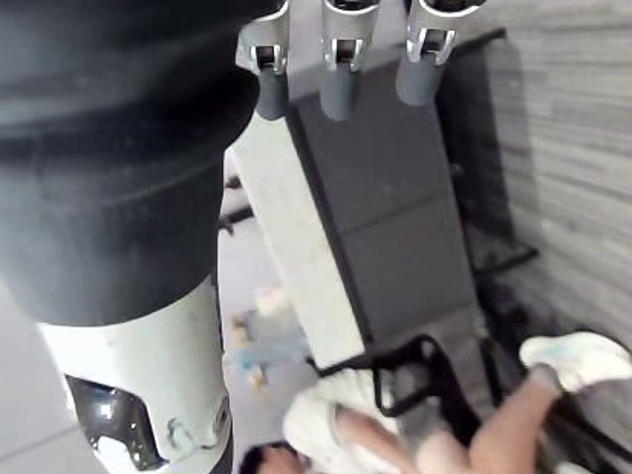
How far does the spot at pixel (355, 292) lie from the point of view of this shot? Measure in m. ~1.274 m
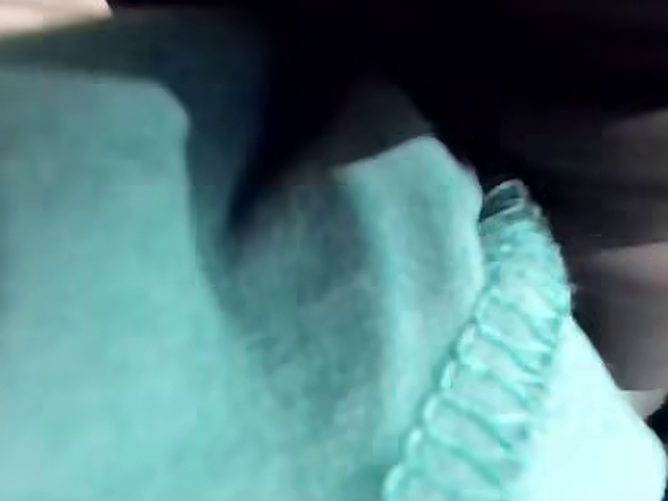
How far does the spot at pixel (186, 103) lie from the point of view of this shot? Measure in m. ~0.062 m
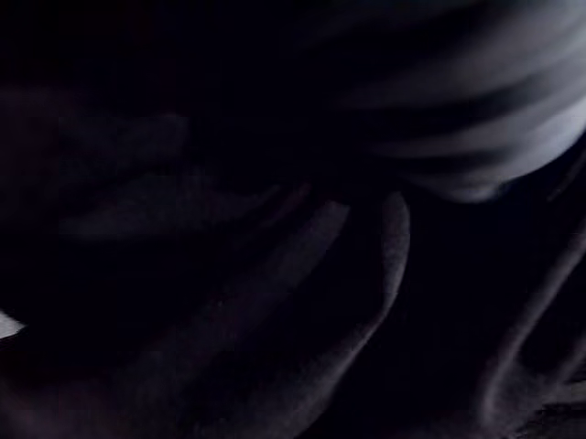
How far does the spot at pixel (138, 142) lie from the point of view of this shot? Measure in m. ~0.075 m
